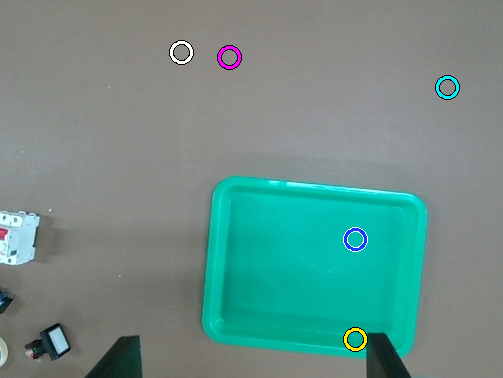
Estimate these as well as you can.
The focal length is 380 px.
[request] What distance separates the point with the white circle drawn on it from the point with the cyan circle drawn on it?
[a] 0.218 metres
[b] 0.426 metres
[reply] [b]
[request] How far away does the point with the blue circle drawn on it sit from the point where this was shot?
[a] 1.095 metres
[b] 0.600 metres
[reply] [b]
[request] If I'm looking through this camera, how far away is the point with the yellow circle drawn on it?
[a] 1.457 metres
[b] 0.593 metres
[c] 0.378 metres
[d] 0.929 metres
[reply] [b]
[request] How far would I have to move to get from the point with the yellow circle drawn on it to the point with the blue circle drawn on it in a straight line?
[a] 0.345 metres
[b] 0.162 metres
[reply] [b]
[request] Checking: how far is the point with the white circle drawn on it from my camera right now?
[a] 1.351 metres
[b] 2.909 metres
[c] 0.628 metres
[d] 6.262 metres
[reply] [c]
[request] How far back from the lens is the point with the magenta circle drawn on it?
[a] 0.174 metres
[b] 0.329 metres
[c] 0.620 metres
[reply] [c]
